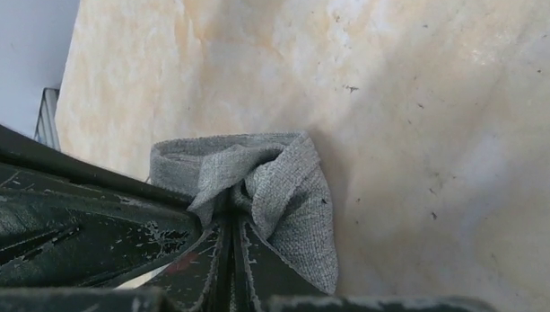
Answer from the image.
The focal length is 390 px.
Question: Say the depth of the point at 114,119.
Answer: 0.284 m.

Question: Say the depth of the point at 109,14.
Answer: 0.297 m.

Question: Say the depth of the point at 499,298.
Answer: 0.090 m.

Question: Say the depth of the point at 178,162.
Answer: 0.134 m.

